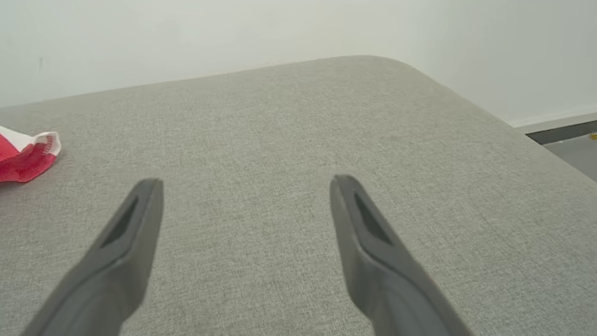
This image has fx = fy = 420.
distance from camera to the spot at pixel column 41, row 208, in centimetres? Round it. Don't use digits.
twenty-seven centimetres
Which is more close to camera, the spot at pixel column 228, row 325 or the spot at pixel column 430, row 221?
the spot at pixel column 228, row 325
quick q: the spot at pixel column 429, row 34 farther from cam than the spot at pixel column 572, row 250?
yes
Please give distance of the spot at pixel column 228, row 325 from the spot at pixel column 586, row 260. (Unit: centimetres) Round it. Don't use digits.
twenty-one centimetres
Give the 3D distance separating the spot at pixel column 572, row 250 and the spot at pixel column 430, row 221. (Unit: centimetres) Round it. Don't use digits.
eight centimetres
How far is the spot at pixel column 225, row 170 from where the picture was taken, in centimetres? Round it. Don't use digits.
thirty-one centimetres
